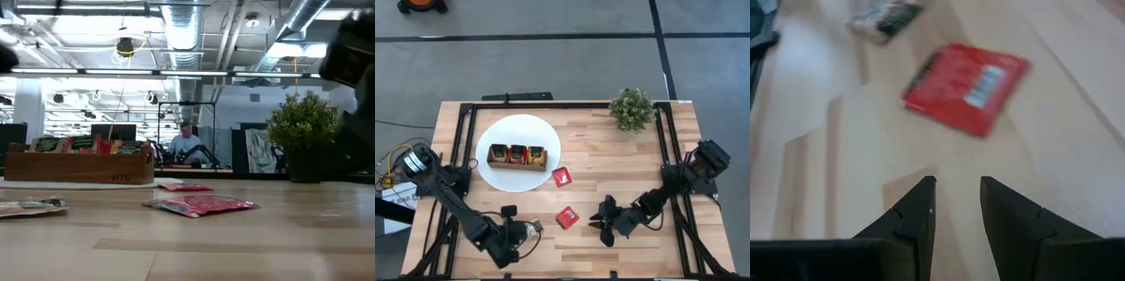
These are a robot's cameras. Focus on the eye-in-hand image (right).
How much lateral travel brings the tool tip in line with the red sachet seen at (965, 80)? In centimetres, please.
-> 1.1 centimetres right
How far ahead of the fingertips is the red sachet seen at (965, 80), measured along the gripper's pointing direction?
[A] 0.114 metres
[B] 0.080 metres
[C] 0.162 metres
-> [B] 0.080 metres
